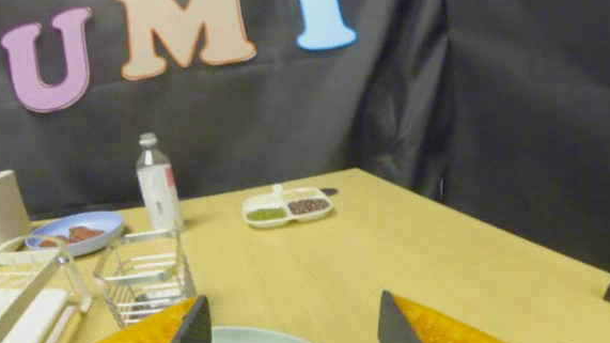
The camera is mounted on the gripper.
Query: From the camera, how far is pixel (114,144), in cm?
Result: The camera is 81.6 cm from pixel (114,144).
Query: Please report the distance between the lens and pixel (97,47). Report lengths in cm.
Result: Approximately 74.9 cm.
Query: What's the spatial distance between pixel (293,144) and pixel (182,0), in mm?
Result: Roughly 538 mm in a straight line.
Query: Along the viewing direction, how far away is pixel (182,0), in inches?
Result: Somewhere near 30.7 in.
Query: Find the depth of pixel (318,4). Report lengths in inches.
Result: I'd estimate 33.0 in.
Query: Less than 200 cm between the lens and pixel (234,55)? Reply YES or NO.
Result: YES
